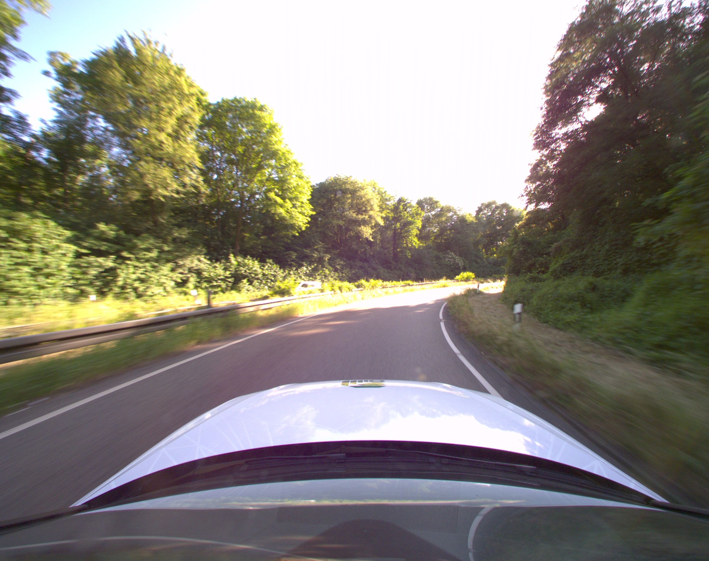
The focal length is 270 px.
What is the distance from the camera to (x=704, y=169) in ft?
16.0

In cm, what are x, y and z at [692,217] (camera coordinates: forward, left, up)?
(519, -652, 119)

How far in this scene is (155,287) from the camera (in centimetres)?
1808

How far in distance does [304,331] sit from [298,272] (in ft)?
78.2

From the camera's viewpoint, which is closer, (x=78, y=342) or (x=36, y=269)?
(x=78, y=342)

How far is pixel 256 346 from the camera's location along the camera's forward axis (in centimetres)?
588

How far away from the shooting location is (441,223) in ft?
220

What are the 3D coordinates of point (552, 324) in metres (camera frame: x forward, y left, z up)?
(9.00, -6.56, -1.51)

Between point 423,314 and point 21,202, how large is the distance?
1395 inches

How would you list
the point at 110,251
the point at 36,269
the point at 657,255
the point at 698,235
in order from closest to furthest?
the point at 698,235, the point at 657,255, the point at 36,269, the point at 110,251

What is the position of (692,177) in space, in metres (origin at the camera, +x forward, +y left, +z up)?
(5.06, -6.36, 1.90)

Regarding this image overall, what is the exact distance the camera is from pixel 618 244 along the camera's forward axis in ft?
43.2

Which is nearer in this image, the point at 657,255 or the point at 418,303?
the point at 657,255

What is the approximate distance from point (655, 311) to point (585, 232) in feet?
40.7

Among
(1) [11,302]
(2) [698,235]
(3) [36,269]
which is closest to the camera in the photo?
(2) [698,235]

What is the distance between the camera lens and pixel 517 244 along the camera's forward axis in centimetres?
2485

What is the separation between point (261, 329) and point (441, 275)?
52910 millimetres

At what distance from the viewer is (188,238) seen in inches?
949

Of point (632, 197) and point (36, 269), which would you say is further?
point (36, 269)

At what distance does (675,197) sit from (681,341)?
276 centimetres

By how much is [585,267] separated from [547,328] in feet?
25.8

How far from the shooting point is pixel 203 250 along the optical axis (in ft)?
75.8

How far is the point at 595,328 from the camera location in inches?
285
